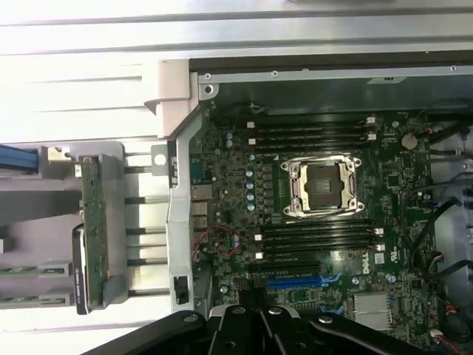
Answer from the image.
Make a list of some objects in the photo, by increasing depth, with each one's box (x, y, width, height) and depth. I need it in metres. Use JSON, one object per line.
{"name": "green circuit board", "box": [80, 156, 29, 155], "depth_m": 0.318}
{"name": "black cable", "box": [409, 197, 52, 71], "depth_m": 0.345}
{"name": "black cable", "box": [430, 260, 43, 20], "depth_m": 0.345}
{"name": "green computer motherboard", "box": [191, 112, 247, 236], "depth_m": 0.354}
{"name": "blue expansion slot", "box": [266, 273, 75, 16], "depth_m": 0.356}
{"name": "black RAM slot", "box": [248, 260, 73, 14], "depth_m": 0.357}
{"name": "black RAM slot", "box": [260, 229, 115, 17], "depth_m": 0.359}
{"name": "black RAM slot", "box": [262, 236, 113, 19], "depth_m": 0.361}
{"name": "metal CPU socket", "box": [281, 155, 83, 63], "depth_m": 0.361}
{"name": "black cable", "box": [430, 149, 43, 11], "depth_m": 0.379}

